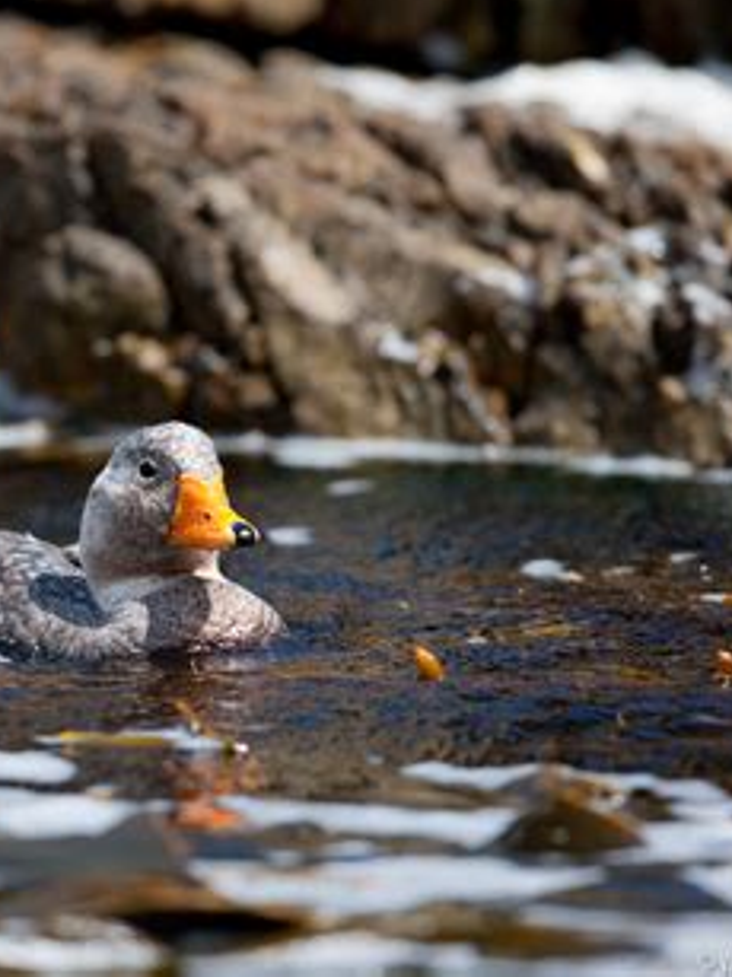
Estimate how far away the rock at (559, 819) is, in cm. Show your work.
Edges: (497, 838), (641, 841)
Actual size ≈ 35.8 cm
Size in the image = √((641 - 497)² + (841 - 838)²) = 144 px
Focal length ≈ 2210 px
Distance from the camera = focal length · actual size / size in the image = 2210 · 35.8 / 144 = 549.4 cm
